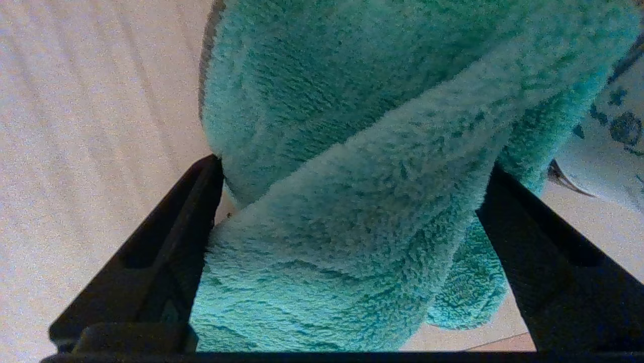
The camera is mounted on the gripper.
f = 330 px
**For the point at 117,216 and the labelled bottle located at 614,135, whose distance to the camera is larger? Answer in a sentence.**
My answer is the point at 117,216.

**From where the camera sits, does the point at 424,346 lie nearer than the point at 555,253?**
Nope.

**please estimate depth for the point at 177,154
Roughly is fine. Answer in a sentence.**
That's 6 inches.

